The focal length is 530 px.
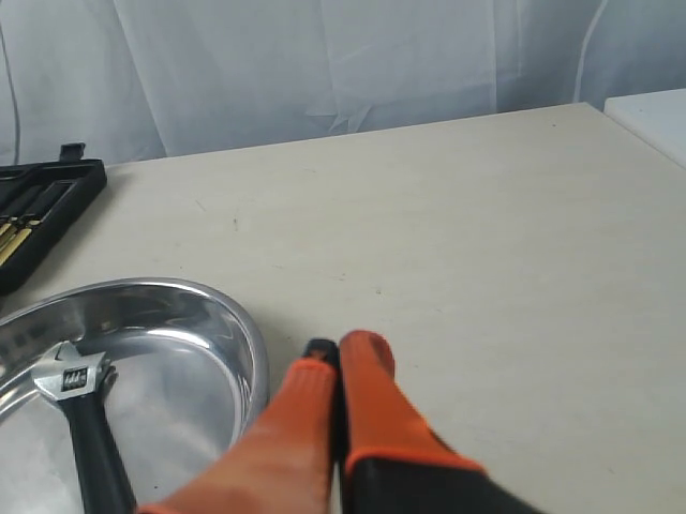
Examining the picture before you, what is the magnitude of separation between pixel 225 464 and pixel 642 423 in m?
0.308

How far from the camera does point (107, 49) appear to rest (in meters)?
0.670

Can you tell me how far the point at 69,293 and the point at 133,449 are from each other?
0.453 feet

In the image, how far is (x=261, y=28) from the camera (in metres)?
0.666

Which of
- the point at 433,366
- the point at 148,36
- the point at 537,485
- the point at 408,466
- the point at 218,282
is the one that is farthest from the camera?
the point at 148,36

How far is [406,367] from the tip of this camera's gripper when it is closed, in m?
0.244

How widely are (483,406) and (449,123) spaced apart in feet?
1.445

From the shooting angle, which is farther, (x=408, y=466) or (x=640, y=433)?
(x=640, y=433)

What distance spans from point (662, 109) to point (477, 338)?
440 millimetres

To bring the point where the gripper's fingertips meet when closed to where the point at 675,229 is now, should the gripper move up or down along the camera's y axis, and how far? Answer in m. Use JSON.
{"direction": "up", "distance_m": 0.036}

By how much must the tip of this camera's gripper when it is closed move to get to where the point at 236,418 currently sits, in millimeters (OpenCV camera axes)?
(-66, 84, 215)

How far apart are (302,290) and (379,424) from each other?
35.4 cm

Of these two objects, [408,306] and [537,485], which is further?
[408,306]

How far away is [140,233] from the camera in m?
0.536

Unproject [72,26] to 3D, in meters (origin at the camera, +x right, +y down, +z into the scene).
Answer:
(-0.329, -0.255, 0.651)

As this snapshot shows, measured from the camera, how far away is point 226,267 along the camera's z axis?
47.3 cm

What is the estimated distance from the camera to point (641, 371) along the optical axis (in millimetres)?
331

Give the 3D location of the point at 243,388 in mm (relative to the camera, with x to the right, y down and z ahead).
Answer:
(-65, 101, 350)

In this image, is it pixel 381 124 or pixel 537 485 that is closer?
pixel 537 485

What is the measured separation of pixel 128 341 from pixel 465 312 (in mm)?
255

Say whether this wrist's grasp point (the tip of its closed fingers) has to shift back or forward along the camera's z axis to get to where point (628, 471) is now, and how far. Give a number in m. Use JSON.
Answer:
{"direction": "forward", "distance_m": 0.159}

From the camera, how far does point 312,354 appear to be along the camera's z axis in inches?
4.14

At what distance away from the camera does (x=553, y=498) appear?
0.273m

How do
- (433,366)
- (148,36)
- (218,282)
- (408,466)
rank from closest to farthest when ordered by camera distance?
(408,466) < (433,366) < (218,282) < (148,36)

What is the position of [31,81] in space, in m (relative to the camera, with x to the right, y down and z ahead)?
(-0.399, -0.197, 0.687)

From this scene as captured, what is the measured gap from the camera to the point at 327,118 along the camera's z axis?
738mm

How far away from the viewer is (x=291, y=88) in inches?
27.99
